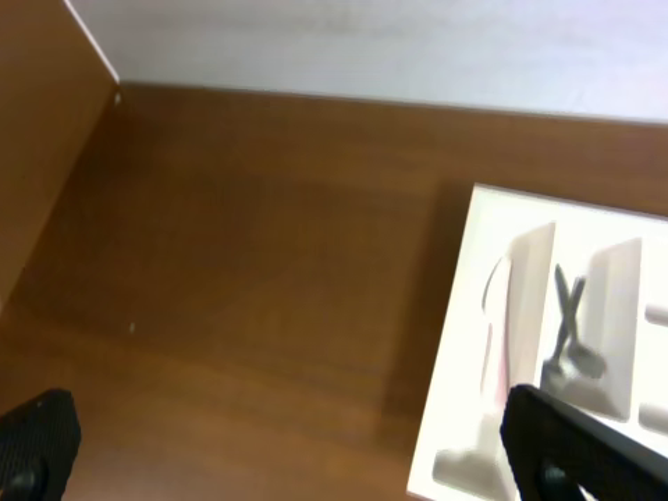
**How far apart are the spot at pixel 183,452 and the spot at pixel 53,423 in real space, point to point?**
around 469 millimetres

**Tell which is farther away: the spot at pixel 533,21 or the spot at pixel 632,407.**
the spot at pixel 533,21

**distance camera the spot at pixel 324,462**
around 477 millimetres

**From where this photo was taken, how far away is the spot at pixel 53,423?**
around 82 millimetres

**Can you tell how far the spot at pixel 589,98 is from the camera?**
around 599 millimetres

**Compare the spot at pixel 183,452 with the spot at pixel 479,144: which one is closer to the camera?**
the spot at pixel 183,452

